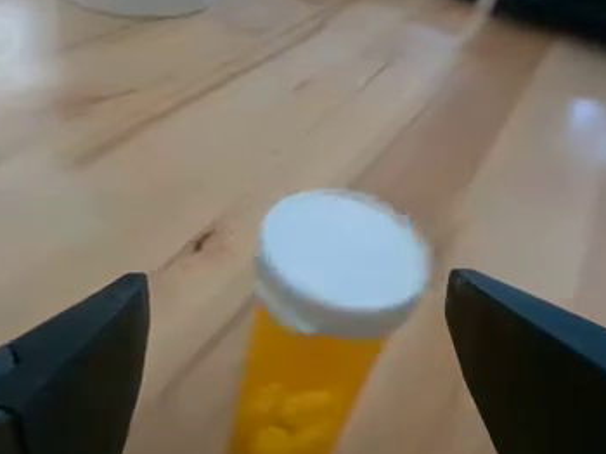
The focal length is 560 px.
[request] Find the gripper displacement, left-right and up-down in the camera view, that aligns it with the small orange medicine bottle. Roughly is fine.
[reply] Right: 0.00 metres; up: 0.02 metres.
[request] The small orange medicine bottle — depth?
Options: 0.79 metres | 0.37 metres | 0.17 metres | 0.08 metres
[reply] 0.08 metres
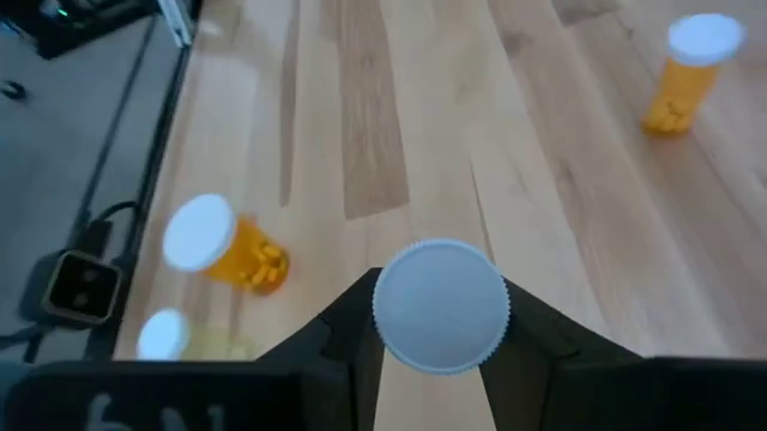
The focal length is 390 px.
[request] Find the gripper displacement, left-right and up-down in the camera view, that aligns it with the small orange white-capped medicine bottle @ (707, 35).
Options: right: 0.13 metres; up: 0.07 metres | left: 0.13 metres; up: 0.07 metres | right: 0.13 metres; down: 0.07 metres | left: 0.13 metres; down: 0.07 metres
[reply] right: 0.13 metres; up: 0.07 metres
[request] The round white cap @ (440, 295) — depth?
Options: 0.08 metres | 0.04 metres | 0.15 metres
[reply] 0.08 metres
